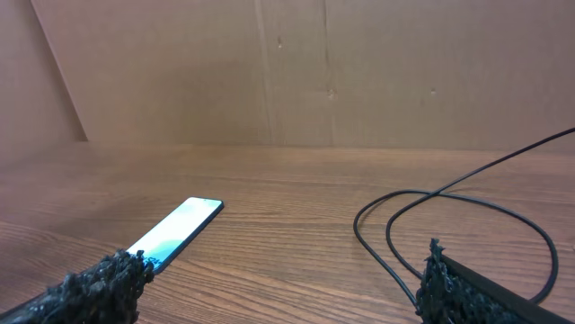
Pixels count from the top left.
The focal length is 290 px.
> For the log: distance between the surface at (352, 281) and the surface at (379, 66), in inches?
15.9 in.
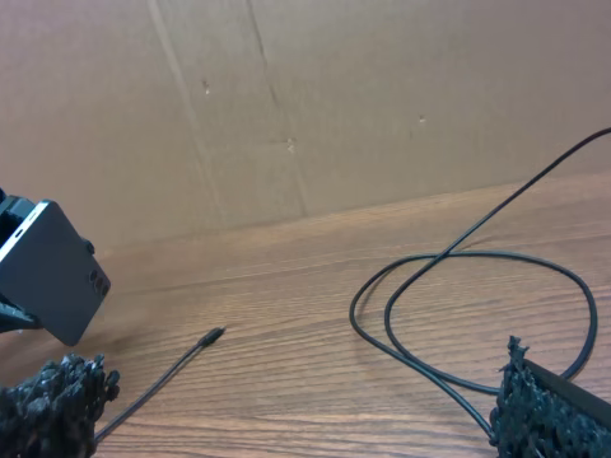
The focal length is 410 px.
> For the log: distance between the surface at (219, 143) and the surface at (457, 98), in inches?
13.8 in.
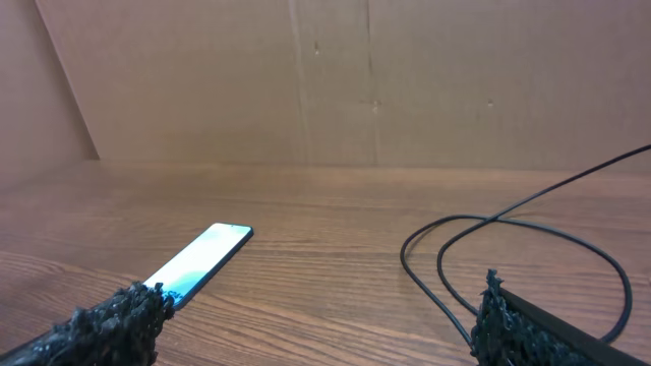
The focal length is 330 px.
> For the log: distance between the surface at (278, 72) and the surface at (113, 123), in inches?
20.7 in.
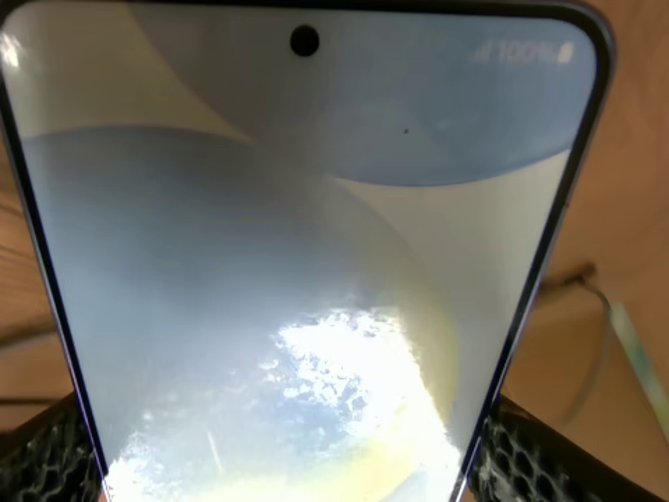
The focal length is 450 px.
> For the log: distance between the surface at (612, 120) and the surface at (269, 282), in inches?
4.9 in.
